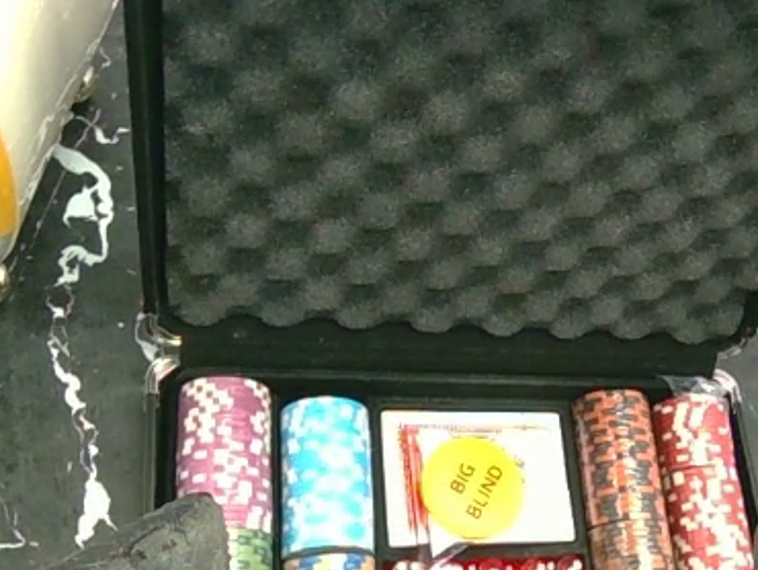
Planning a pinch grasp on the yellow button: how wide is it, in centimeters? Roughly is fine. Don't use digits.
Five centimetres
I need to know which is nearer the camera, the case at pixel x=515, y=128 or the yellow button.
The case
